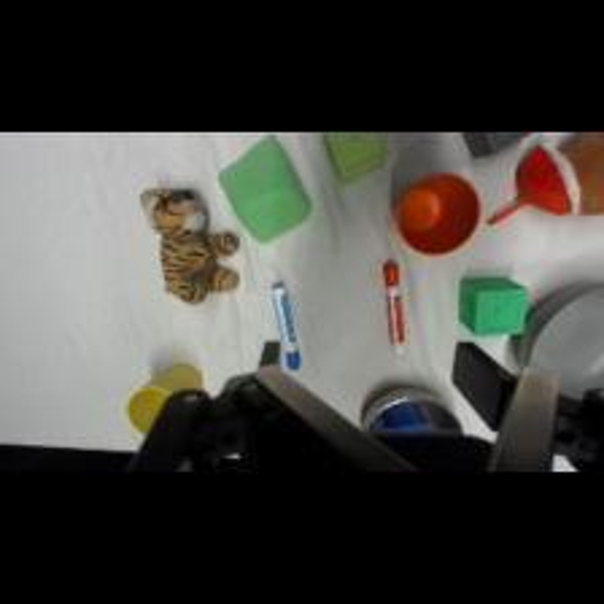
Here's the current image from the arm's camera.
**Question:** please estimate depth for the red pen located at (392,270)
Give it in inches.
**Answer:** 16.0 in.

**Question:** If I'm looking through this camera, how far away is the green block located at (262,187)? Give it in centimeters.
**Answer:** 35.5 cm.

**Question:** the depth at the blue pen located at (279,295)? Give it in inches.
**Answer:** 16.7 in.

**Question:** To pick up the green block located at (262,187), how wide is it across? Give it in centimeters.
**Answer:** 7.9 cm.

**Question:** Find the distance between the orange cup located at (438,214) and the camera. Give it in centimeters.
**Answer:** 39.0 cm.

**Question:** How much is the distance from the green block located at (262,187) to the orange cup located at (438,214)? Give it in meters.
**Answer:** 0.209 m.

